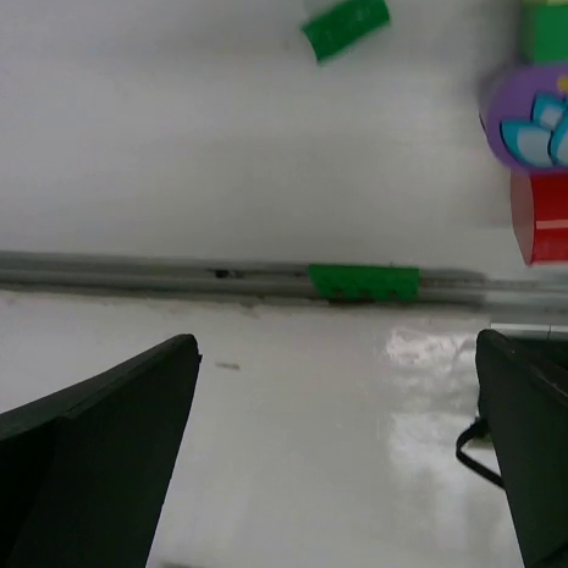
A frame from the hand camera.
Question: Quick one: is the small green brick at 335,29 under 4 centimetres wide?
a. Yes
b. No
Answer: a. Yes

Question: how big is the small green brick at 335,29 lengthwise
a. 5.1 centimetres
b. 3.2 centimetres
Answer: b. 3.2 centimetres

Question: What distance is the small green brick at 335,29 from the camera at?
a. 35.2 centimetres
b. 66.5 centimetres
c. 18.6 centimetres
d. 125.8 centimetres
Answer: c. 18.6 centimetres

